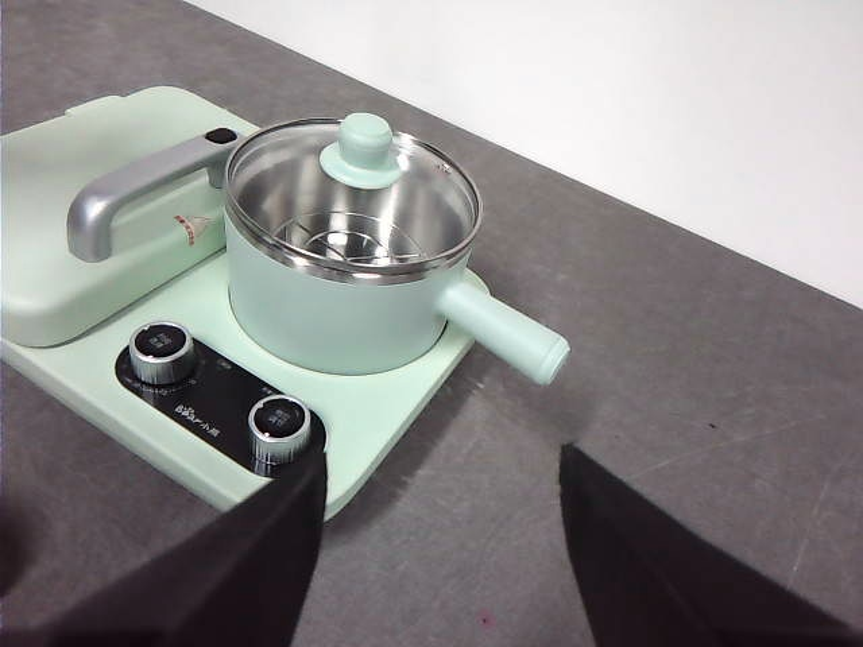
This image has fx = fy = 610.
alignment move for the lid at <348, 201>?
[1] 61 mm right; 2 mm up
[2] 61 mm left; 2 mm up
2
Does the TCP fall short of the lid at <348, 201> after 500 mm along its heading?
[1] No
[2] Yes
1
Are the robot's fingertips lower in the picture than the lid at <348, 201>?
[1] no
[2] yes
2
